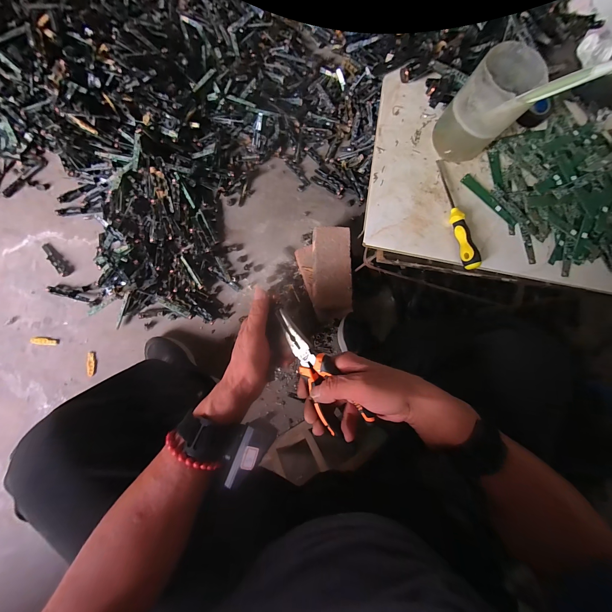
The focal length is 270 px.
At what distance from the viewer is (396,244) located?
0.359 m

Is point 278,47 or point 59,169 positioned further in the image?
point 278,47

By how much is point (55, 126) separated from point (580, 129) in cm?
103.0

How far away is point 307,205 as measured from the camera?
80.4cm

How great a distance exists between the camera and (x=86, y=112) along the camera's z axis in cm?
61.8

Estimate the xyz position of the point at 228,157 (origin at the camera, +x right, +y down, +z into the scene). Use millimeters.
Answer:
(-221, -426, 768)

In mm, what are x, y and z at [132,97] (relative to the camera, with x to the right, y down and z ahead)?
(-421, -504, 649)

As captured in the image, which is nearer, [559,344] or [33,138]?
[33,138]

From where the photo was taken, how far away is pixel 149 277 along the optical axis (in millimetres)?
698

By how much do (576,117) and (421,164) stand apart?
0.271m

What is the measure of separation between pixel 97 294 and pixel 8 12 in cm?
61.1

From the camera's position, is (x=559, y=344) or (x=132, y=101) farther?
(x=559, y=344)

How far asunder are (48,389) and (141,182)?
0.570 meters

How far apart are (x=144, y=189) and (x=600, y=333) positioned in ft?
4.383

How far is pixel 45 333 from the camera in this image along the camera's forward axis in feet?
2.196

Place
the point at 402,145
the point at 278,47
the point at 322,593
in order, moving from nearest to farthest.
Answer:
the point at 322,593 < the point at 402,145 < the point at 278,47

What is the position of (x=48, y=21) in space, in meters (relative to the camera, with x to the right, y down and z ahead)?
(-0.552, -0.610, 0.573)

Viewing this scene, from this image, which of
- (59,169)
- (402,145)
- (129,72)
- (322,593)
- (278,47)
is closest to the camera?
(322,593)

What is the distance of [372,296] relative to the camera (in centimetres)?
80.1

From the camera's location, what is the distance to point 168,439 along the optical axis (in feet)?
0.867

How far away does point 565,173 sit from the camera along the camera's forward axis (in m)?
0.371

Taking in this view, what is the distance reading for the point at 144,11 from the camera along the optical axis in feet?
2.434

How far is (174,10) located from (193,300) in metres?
0.830
